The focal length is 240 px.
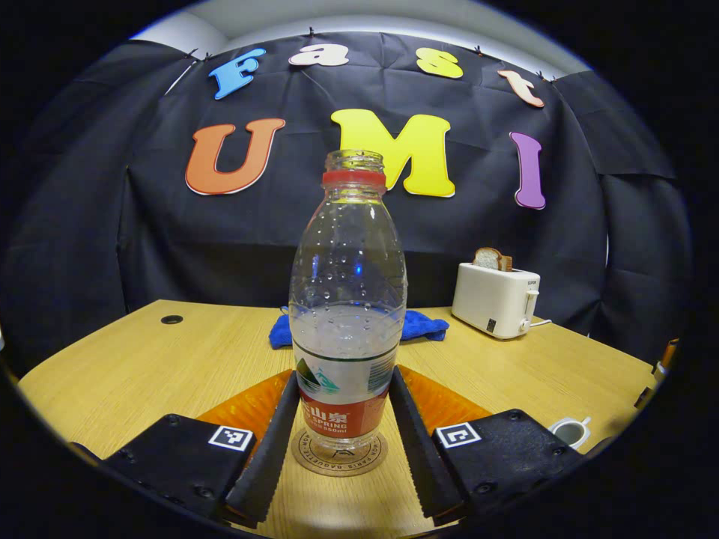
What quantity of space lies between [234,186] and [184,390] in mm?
506

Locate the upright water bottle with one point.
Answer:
[348,299]

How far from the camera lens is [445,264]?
57.6cm

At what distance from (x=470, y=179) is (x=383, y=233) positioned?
23.64 inches

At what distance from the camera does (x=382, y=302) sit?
9.7 cm

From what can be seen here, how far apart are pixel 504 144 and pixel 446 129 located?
0.213 m

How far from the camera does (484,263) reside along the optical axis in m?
0.483

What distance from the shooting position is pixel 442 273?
0.581 m

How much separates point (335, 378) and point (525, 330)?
471 mm

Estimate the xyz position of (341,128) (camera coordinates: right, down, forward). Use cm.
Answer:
(-4.0, -40.0, 50.0)

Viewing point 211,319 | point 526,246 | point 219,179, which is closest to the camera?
point 211,319

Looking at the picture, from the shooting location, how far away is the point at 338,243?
95mm

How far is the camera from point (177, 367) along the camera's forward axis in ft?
0.740

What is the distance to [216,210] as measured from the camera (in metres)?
0.489

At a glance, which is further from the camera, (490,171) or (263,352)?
(490,171)

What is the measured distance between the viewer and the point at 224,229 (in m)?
0.495

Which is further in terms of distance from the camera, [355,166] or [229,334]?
[229,334]

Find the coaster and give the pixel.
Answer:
(339, 458)

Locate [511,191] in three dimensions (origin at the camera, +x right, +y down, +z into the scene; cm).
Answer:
(45.2, -26.4, 57.1)
